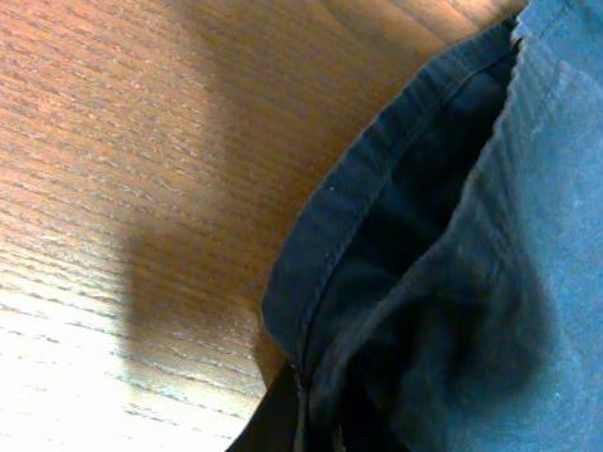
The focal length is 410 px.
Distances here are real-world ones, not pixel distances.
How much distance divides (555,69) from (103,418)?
21.8cm

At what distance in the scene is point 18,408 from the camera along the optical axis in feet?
0.38

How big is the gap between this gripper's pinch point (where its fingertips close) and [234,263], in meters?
0.05

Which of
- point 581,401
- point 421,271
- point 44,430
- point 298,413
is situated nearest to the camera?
point 298,413

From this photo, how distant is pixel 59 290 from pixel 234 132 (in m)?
0.07

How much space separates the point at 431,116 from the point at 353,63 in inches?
1.45

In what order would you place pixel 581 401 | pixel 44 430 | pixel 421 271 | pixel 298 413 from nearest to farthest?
pixel 298 413
pixel 44 430
pixel 421 271
pixel 581 401

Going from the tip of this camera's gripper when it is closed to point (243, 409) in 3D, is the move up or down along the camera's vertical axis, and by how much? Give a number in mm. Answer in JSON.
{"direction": "down", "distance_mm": 25}

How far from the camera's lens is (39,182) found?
0.386 feet

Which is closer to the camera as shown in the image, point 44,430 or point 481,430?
point 44,430

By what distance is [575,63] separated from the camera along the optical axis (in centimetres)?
17.9

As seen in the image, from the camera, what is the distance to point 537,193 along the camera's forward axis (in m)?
0.17

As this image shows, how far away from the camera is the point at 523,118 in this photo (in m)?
0.17

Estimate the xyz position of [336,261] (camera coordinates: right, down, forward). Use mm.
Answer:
(12, 12, 139)

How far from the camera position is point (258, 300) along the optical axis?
13.4 centimetres

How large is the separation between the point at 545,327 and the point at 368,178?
0.10m

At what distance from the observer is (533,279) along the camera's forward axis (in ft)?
0.55

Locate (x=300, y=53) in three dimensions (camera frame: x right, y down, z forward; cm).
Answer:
(0.0, -5.9, 14.0)

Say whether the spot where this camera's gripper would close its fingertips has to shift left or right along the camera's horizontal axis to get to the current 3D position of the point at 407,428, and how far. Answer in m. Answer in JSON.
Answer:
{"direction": "right", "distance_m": 0.035}

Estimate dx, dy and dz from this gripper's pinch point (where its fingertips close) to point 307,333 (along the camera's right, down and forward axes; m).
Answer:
(-0.001, -0.001, 0.031)

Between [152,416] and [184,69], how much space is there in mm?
107

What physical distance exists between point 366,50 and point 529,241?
105 millimetres

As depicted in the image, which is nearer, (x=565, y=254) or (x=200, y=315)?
(x=200, y=315)

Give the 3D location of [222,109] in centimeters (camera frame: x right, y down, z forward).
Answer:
(-2.5, -3.7, 13.2)

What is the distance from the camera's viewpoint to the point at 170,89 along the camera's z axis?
5.05 inches

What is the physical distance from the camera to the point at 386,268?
14.5 cm

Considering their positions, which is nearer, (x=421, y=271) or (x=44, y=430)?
(x=44, y=430)
